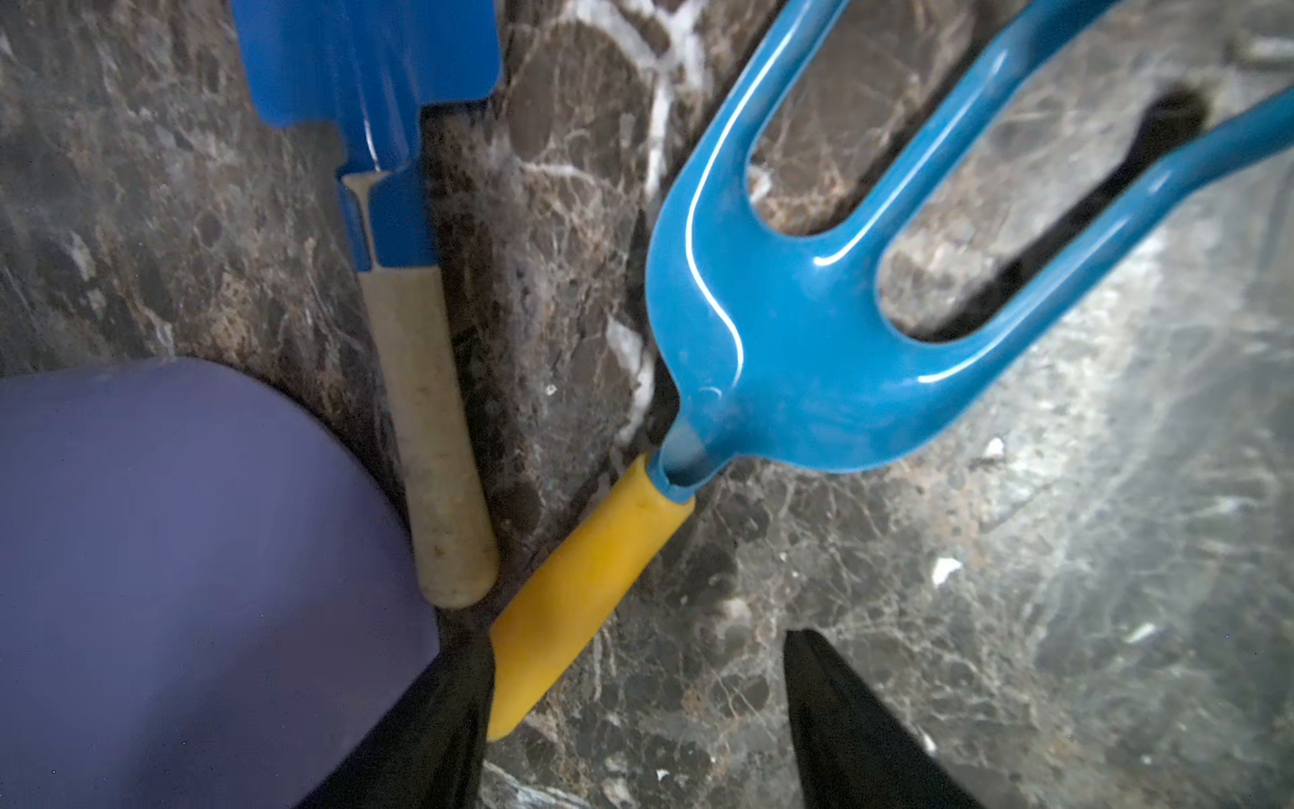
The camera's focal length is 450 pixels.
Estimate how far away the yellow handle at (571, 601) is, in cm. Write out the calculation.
Actual size ≈ 2.1 cm
Edge pixels: (536, 572), (600, 626)
Size in pixels = √((600 - 536)² + (626 - 572)²) = 84 px
Distance from the camera = focal length × actual size / size in pixels = 450 × 2.1 / 84 = 11.2 cm
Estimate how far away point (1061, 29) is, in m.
0.072
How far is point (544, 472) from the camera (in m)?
0.130
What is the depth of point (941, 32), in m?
0.079
